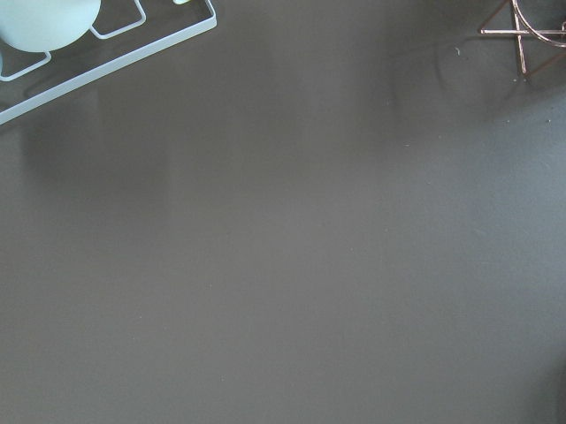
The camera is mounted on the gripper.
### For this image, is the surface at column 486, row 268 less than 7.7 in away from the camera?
No.

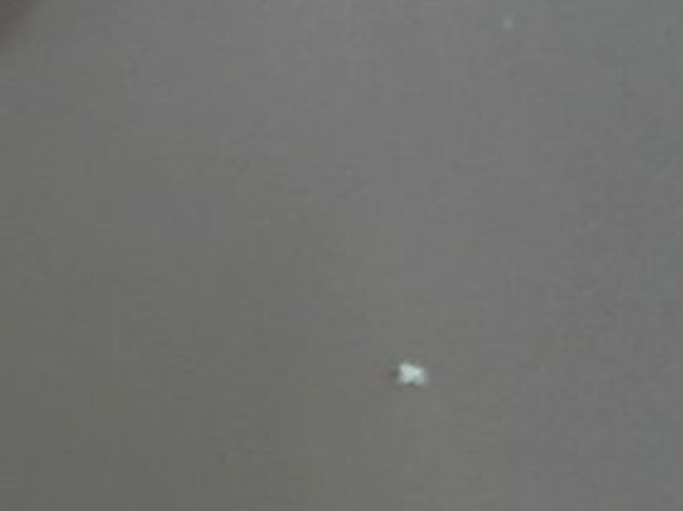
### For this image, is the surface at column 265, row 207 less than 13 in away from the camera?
Yes.

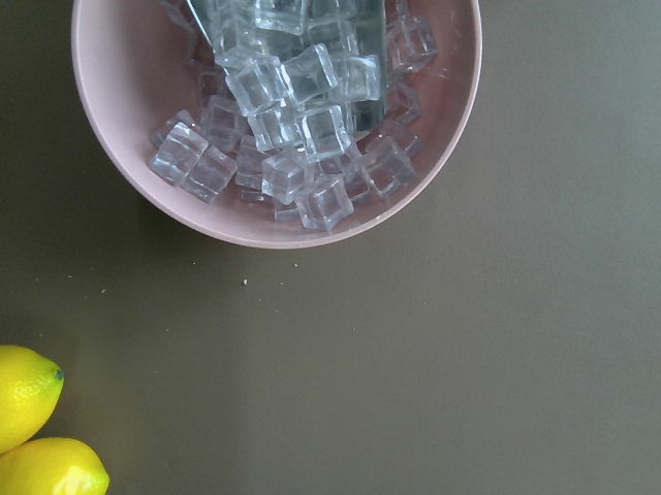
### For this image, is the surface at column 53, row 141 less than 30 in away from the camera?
Yes.

